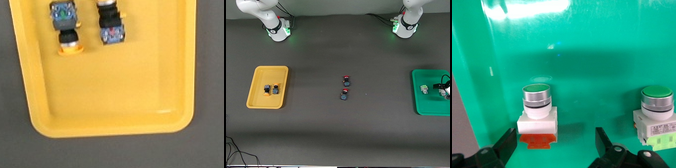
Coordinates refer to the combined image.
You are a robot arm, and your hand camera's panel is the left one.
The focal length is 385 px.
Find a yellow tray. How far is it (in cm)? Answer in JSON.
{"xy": [151, 84], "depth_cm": 63.4}
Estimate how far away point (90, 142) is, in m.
0.68
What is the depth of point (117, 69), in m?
0.62
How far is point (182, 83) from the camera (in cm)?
61.8
